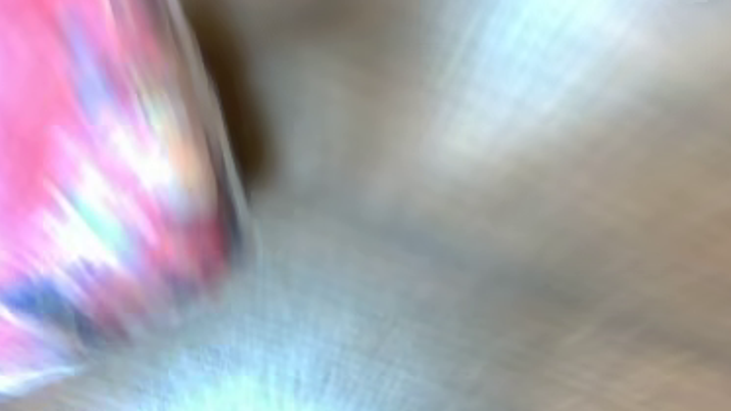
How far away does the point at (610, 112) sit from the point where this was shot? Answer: 15.0 cm
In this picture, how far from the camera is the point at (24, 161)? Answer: 10.2 cm
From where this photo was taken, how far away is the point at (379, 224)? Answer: 15.8 cm
